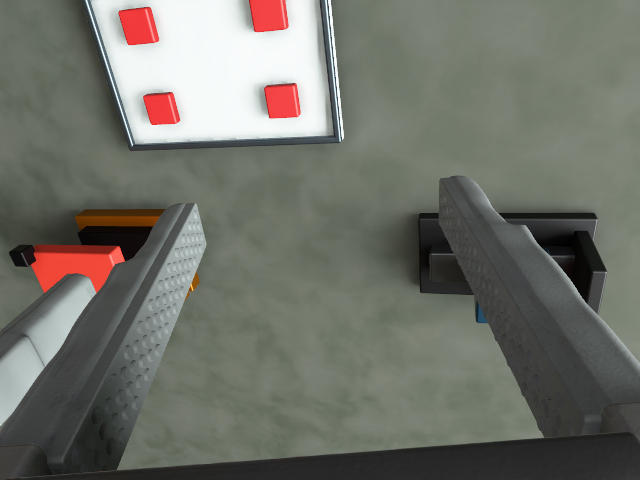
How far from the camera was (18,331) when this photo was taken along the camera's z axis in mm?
166

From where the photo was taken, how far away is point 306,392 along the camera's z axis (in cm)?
58.4

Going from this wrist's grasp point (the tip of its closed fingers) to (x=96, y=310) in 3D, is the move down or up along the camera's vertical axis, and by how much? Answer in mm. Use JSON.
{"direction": "down", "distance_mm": 26}

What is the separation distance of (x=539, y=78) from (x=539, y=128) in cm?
3.8

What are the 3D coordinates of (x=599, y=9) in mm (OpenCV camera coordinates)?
(186, -154, 327)

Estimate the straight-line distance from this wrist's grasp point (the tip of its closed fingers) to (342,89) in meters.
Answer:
0.25

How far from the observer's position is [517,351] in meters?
0.10

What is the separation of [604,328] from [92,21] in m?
0.43

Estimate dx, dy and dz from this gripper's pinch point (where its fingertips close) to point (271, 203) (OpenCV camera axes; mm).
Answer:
(-45, -25, 294)

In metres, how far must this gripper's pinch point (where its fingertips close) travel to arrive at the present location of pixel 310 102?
0.25

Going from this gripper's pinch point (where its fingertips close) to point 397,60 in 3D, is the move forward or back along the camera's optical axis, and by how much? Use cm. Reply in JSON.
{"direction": "forward", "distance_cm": 20.4}

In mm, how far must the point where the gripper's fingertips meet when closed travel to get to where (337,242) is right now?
300

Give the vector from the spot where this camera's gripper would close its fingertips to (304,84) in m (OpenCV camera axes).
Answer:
(-0.012, -0.114, 0.222)

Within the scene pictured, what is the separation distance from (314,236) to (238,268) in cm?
9.6

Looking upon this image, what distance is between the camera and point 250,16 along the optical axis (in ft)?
1.22

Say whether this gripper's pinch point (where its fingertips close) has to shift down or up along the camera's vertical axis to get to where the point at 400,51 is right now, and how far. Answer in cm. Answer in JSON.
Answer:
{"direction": "up", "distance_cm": 13.2}

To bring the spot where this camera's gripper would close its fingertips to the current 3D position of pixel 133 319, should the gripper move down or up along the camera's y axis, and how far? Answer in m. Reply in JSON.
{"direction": "down", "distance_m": 0.027}

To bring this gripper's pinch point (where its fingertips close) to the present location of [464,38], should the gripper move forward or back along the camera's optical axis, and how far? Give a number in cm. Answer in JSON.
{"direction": "forward", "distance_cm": 18.7}

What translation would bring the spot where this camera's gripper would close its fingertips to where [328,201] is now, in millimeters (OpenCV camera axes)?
(8, -26, 279)

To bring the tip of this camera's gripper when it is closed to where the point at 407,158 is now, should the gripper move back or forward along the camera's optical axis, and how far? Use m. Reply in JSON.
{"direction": "forward", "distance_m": 0.242}
